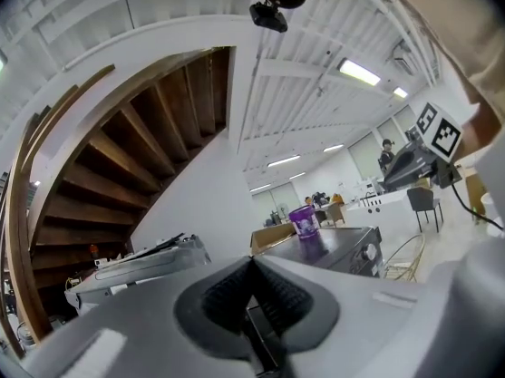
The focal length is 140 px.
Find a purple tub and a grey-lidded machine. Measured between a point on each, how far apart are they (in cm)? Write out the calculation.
Purple tub: pixel (303, 218), depth ≈ 76.7 cm
Grey-lidded machine: pixel (178, 254), depth ≈ 50.5 cm
Gap across the image ≈ 62.9 cm
Depth gap = 76.7 − 50.5 = 26.2 cm
Total distance = √(gap across the image² + depth gap²) = √(62.9² + 26.2²) = 68.1 cm
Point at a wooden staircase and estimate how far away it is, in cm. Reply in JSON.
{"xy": [151, 125], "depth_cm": 97.1}
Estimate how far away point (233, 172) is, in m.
1.938
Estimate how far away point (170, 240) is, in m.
0.622
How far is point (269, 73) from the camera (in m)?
1.198
